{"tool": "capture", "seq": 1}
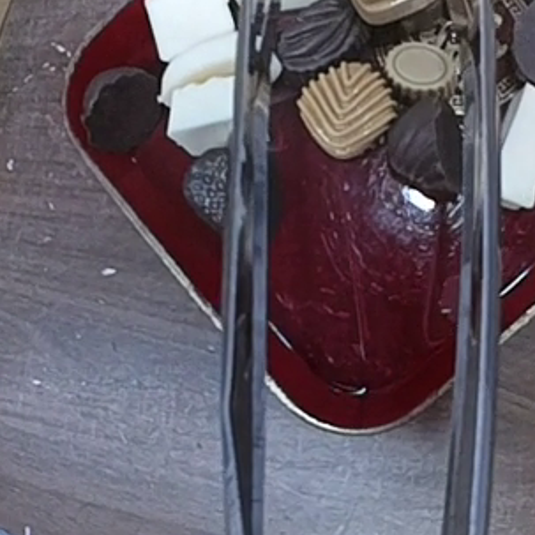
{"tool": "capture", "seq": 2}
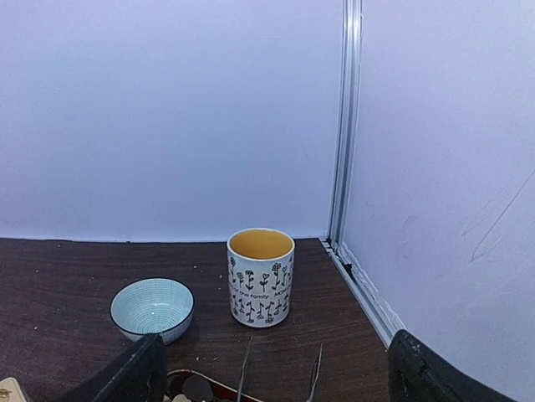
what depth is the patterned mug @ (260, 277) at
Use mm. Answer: 335 millimetres
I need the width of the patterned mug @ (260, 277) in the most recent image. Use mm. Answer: 82 millimetres
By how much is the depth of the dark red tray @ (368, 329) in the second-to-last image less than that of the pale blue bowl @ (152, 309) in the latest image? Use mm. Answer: 166 millimetres
